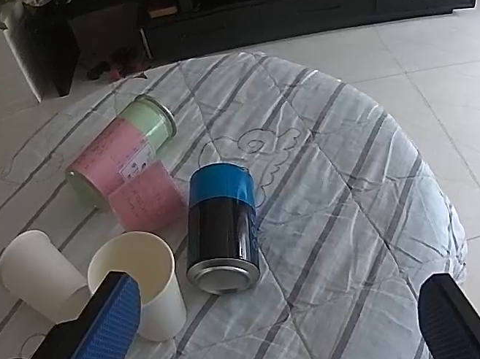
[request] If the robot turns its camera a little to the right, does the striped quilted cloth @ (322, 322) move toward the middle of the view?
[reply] Yes
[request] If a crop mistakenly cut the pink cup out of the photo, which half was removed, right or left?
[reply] Left
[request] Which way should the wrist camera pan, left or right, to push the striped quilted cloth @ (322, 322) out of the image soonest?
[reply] Left
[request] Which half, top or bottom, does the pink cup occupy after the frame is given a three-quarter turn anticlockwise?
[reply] Top
